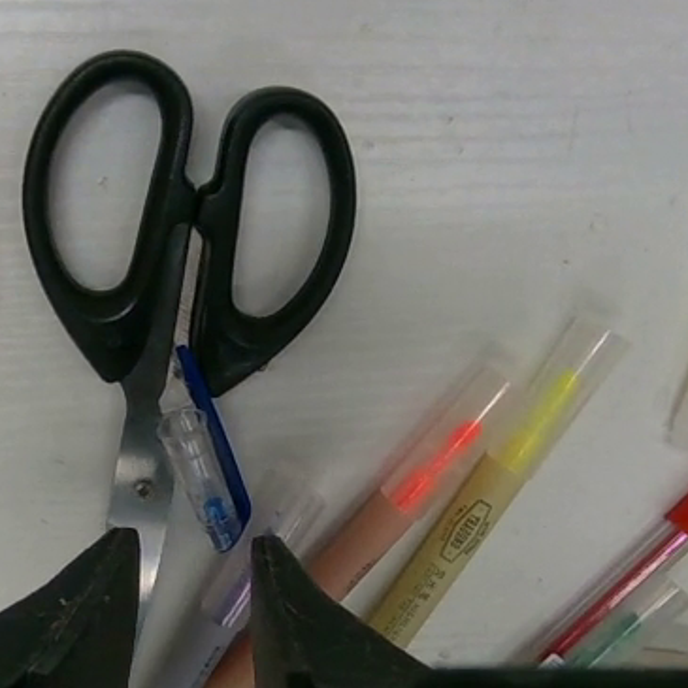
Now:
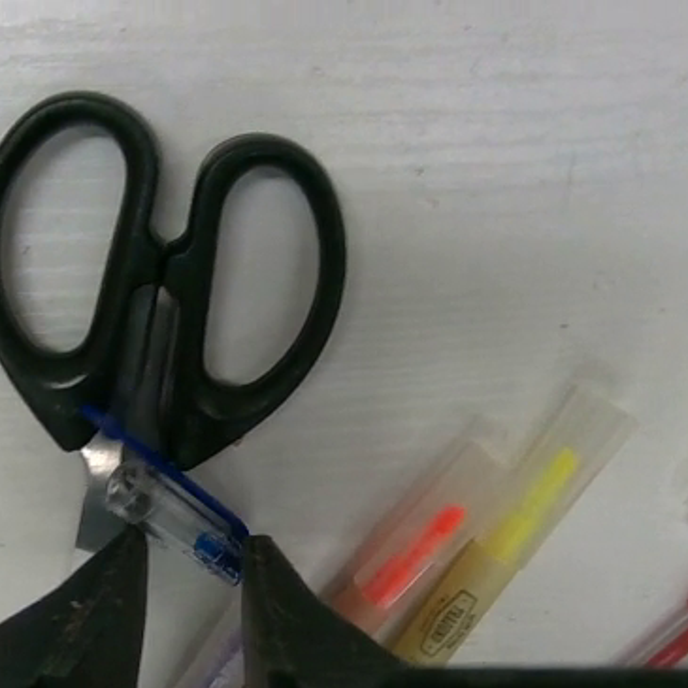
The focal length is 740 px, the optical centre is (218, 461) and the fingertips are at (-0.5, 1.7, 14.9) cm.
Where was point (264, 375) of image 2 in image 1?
[283, 308]
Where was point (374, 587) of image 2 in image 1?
[399, 495]
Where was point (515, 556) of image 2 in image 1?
[524, 468]
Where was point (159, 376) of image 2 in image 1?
[192, 309]
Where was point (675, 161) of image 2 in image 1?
[660, 117]
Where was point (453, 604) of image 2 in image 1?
[470, 513]
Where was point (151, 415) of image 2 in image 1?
[185, 345]
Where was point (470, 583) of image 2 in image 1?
[485, 492]
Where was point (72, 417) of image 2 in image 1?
[115, 348]
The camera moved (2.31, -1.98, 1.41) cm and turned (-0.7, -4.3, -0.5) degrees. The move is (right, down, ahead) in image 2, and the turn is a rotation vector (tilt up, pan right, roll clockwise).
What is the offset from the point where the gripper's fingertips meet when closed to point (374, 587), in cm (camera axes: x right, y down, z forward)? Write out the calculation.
In image 1: (399, 495)
Lens distortion: small
Without the rotation = (399, 495) rotated by (0.7, 4.3, 0.5) degrees = (459, 488)
Parallax in y = 488 - 587 = -99 px
Pixels from centre = 488 - 461 = 27 px
Depth = (focal length × move down - pixels from centre × move ahead) / parallax = (740 × (-1.98) - 27 × 1.41) / (-99) = (-1465.2 - 38.07) / (-99) = -1503.27 / (-99) = 15.2 cm
Right of the camera = (x - centre x) × depth / focal length = (374 - 218) × 15.2 / 740 = 3.2 cm
Down from the camera = (y - centre y) × depth / focal length = (587 - 461) × 15.2 / 740 = 2.6 cm
Offset = (right, down, depth) - fingertips = (3.2, 2.6, 15.2) - (-0.5, 1.7, 14.9) = (3.7, 0.9, 0.3) cm
Between the fingers? maybe
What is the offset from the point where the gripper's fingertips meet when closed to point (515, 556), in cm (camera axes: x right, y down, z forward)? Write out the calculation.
In image 1: (524, 468)
Lens distortion: small
Without the rotation = (524, 468) rotated by (0.7, 4.3, 0.5) degrees = (591, 462)
Parallax in y = 462 - 556 = -94 px
Pixels from centre = 462 - 461 = 1 px
Depth = (focal length × move down - pixels from centre × move ahead) / parallax = (740 × (-1.98) - 1 × 1.41) / (-94) = (-1465.2 - 1.41) / (-94) = -1466.61 / (-94) = 15.6 cm
Right of the camera = (x - centre x) × depth / focal length = (515 - 218) × 15.6 / 740 = 6.3 cm
Down from the camera = (y - centre y) × depth / focal length = (556 - 461) × 15.6 / 740 = 2.0 cm
Offset = (right, down, depth) - fingertips = (6.3, 2.0, 15.6) - (-0.5, 1.7, 14.9) = (6.8, 0.3, 0.7) cm
Between the fingers? no
